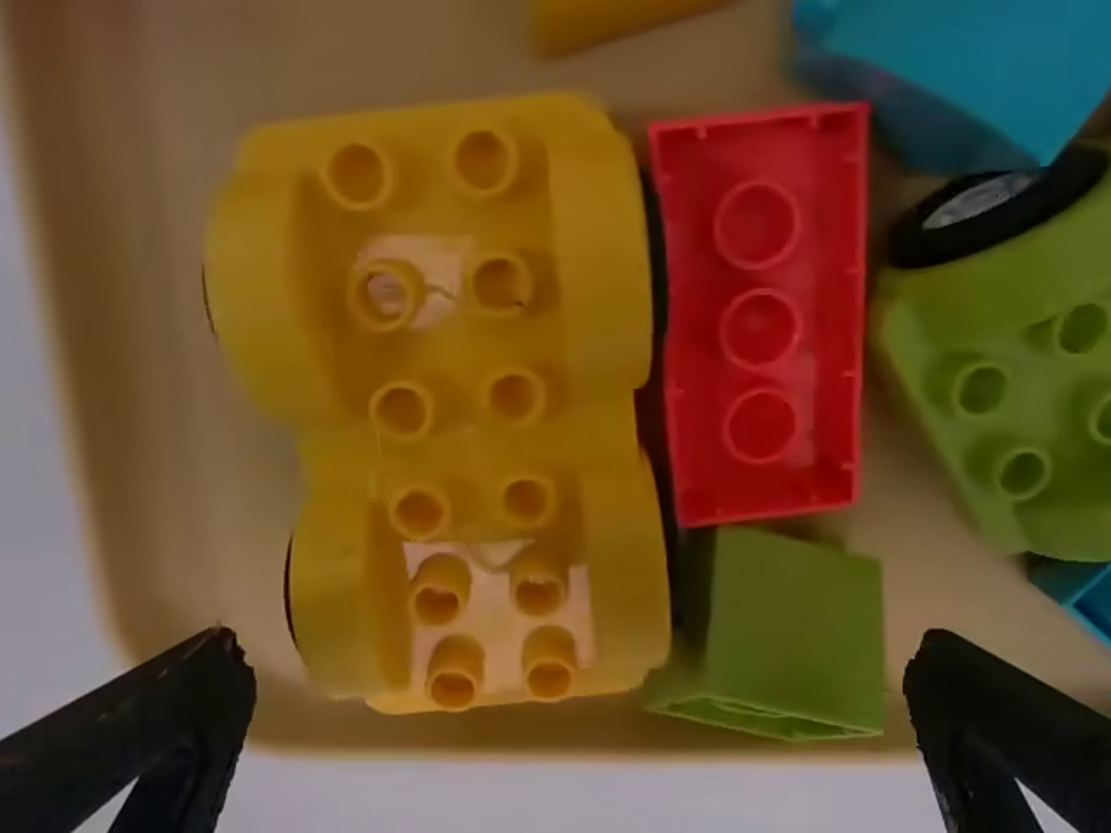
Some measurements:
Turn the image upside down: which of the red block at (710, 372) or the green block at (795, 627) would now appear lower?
the red block
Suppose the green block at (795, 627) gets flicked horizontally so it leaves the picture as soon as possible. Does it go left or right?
right
